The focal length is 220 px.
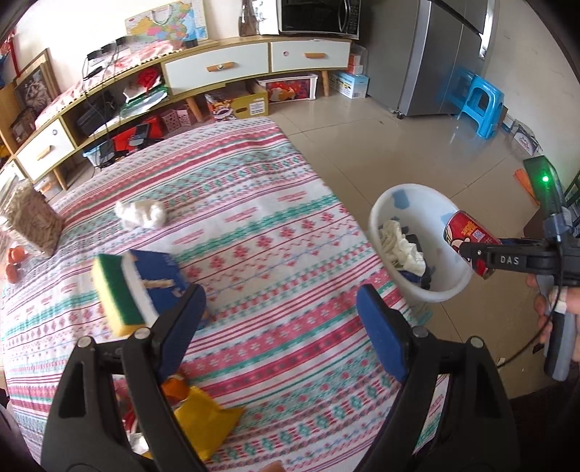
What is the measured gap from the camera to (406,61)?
76.6 cm

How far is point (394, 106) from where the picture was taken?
102.7cm

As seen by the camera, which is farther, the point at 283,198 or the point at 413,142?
the point at 413,142

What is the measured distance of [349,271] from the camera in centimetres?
22.7

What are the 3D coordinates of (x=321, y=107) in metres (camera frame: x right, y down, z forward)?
(0.222, -0.653, 1.065)

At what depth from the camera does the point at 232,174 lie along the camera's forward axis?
0.302 metres

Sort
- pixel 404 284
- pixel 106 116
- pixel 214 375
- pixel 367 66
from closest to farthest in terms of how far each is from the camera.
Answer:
pixel 214 375, pixel 404 284, pixel 106 116, pixel 367 66

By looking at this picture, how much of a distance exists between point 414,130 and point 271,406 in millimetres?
1311

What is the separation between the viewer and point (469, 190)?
0.738m

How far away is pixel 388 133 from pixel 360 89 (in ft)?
1.409

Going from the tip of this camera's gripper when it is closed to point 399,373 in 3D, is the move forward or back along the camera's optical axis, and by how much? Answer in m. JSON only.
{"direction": "back", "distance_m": 0.073}

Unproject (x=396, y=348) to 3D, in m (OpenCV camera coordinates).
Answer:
(0.043, 0.044, 0.065)

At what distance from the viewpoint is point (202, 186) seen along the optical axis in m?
0.294

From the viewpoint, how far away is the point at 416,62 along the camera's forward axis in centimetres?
72.2

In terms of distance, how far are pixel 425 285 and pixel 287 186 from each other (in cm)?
28.6

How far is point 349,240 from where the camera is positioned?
0.816 ft

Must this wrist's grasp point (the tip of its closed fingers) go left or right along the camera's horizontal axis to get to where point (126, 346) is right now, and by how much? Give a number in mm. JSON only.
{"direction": "left", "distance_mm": 55}

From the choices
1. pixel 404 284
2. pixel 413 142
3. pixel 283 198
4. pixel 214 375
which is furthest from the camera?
pixel 413 142

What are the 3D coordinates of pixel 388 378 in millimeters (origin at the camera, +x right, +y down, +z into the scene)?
(102, 141, 157)

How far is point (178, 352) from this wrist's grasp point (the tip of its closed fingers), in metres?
0.072

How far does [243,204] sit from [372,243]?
6.63 inches

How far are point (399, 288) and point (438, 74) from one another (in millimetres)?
1337

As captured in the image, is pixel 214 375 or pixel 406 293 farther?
pixel 406 293

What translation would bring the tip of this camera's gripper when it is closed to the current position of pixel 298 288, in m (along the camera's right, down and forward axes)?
(0.018, 0.024, 0.082)

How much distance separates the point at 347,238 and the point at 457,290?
171mm

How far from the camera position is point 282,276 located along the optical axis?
0.722ft

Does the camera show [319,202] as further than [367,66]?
No
